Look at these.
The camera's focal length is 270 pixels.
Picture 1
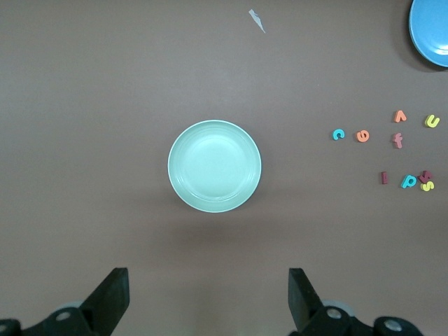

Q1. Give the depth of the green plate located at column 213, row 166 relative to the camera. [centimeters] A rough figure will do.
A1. approximately 59 cm

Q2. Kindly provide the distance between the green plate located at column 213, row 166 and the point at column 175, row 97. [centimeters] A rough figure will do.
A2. approximately 17 cm

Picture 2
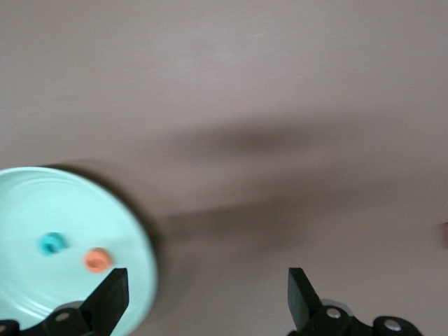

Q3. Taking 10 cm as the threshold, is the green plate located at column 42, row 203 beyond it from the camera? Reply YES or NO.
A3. YES

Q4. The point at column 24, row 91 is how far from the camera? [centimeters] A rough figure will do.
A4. approximately 24 cm

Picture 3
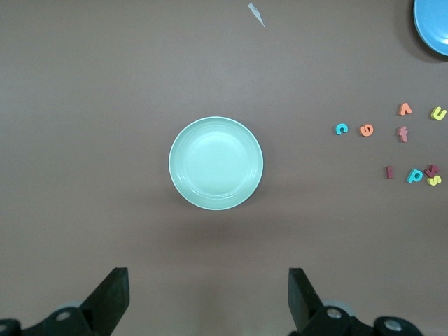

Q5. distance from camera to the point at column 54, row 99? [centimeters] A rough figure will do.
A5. approximately 57 cm

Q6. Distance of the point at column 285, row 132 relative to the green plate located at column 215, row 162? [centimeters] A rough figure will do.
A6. approximately 16 cm

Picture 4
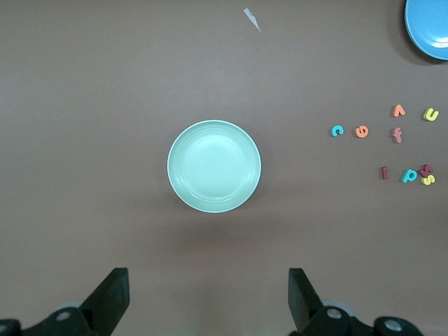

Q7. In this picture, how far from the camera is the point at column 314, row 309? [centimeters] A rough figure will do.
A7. approximately 11 cm

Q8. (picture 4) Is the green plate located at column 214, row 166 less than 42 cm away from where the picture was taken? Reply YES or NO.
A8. NO

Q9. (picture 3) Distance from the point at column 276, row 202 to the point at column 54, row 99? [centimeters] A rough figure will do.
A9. approximately 53 cm

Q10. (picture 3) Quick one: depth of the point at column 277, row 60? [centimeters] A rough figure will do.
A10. approximately 56 cm

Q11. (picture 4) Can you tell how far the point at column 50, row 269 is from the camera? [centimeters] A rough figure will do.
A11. approximately 63 cm

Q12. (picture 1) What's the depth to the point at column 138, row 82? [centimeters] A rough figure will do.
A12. approximately 57 cm

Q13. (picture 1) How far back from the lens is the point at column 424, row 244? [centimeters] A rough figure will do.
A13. approximately 63 cm

